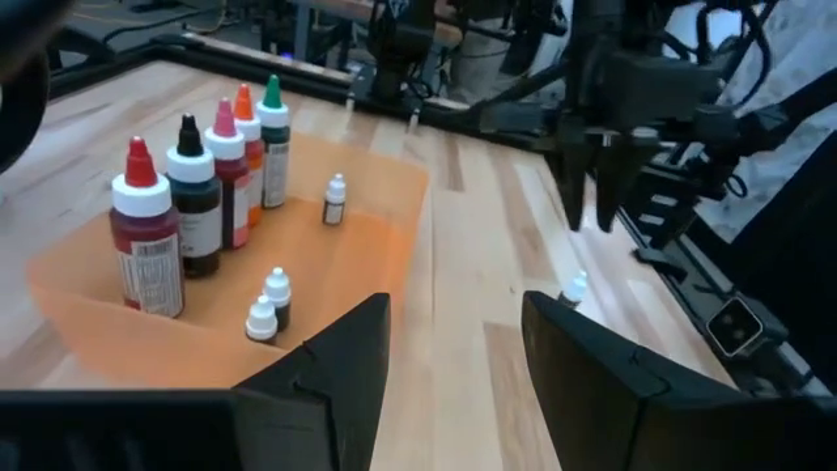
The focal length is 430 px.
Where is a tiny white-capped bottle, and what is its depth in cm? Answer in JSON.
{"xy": [335, 191], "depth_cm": 39.9}
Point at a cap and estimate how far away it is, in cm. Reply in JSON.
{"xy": [140, 187], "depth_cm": 22.8}
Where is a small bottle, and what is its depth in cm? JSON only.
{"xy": [144, 213], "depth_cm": 23.2}
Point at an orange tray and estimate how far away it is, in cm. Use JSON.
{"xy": [344, 262], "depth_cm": 37.9}
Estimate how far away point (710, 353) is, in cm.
40.3
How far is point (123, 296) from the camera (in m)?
0.265
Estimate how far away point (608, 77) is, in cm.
29.3
